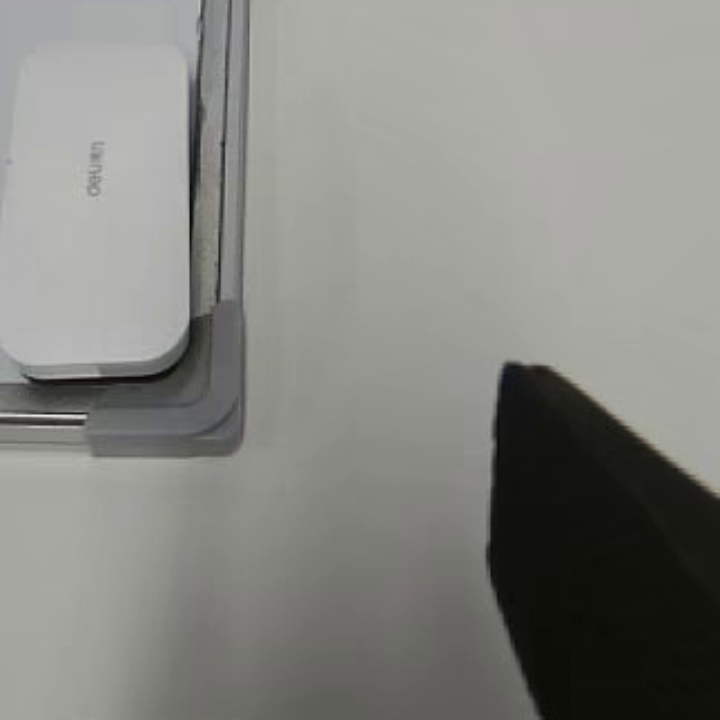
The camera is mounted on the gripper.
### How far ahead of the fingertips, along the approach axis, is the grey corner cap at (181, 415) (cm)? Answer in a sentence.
The forward offset of the grey corner cap at (181, 415) from the gripper's fingertips along the tool axis is 18.5cm.

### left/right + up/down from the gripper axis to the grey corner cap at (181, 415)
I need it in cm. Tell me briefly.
Shift 0.5cm to the left and 12.5cm down.

